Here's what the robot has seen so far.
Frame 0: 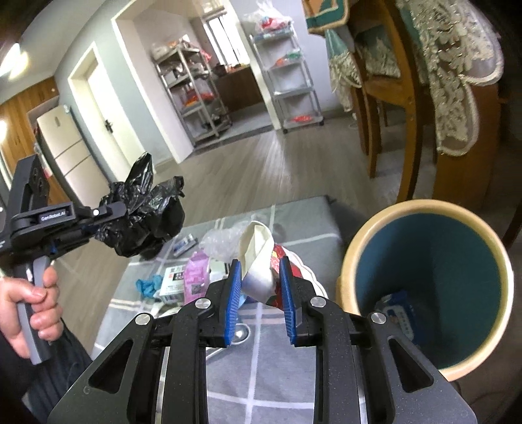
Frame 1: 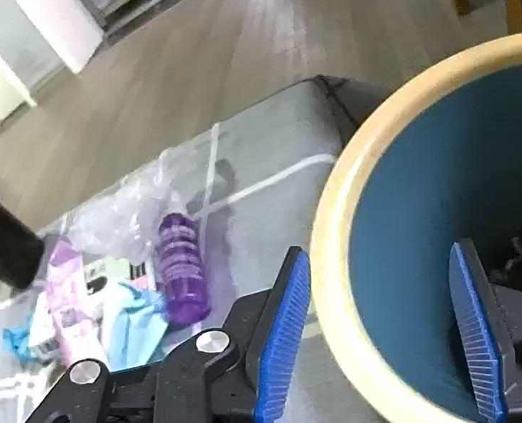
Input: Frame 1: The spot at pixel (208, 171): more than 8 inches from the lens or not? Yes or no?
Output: Yes
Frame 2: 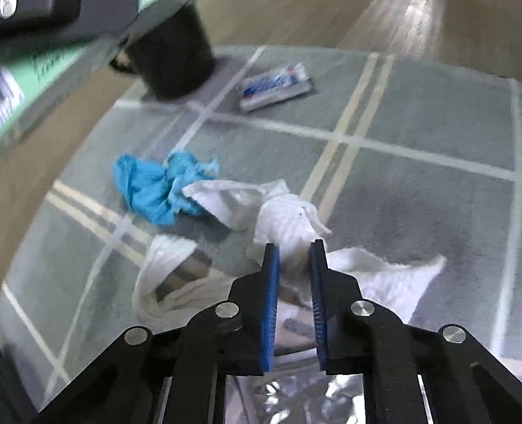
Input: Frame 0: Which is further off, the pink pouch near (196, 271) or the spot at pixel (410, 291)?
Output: The spot at pixel (410, 291)
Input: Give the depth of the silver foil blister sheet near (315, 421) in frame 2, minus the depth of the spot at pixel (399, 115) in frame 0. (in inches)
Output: -40.9 inches
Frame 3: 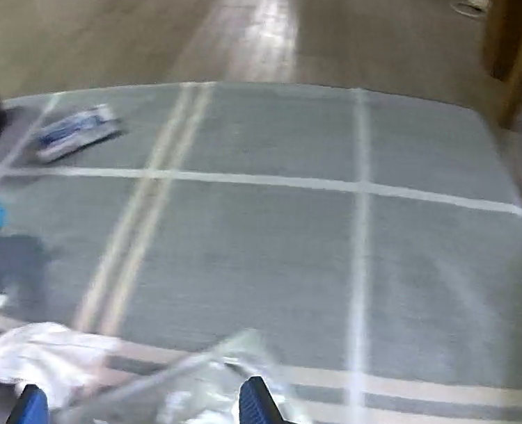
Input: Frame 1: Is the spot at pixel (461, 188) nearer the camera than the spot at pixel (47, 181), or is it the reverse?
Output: The spot at pixel (461, 188)
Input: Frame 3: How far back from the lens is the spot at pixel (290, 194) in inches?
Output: 9.7 inches
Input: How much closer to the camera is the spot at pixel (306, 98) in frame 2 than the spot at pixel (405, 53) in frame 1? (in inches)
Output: 19.7 inches
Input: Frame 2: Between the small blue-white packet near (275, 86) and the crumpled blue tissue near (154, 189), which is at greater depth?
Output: The small blue-white packet
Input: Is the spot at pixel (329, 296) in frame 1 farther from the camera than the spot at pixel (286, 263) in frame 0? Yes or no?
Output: Yes
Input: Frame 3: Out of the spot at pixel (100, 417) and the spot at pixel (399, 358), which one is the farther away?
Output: The spot at pixel (399, 358)
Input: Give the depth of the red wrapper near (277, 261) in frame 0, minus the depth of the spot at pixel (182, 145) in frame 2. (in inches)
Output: -4.5 inches
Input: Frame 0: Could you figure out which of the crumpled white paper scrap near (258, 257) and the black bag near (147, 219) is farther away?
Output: The black bag
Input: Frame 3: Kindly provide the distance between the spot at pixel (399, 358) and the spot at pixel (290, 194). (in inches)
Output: 4.3 inches
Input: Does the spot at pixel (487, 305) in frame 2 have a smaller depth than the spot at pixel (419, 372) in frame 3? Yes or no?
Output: Yes
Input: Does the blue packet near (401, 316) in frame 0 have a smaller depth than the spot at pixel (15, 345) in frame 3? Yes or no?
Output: No
